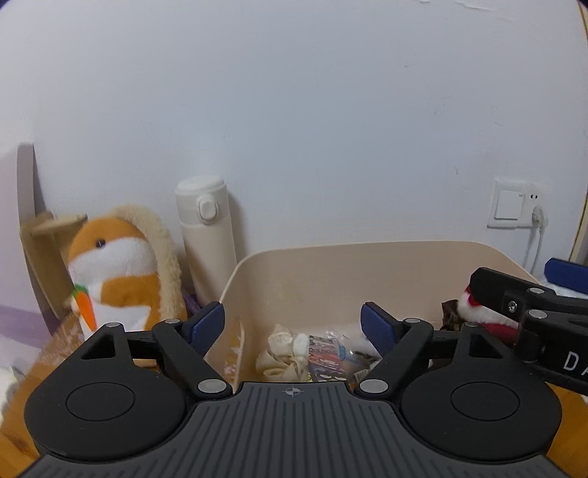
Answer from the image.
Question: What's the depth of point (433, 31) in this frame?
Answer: approx. 0.259 m

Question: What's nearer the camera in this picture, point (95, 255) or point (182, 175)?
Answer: point (95, 255)

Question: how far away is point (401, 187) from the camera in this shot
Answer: approx. 0.361 m

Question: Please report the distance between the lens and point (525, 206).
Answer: approx. 0.372 m

